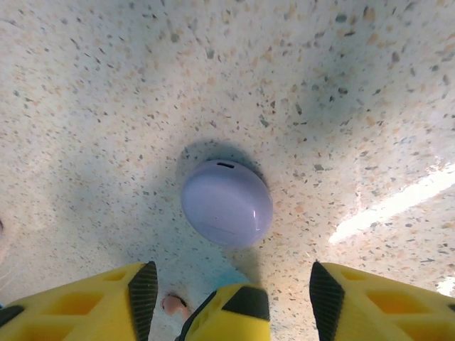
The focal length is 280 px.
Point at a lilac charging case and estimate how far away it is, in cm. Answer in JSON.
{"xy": [226, 200], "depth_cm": 13.0}
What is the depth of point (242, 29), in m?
0.11
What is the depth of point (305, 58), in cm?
10.3
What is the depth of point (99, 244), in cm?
24.9
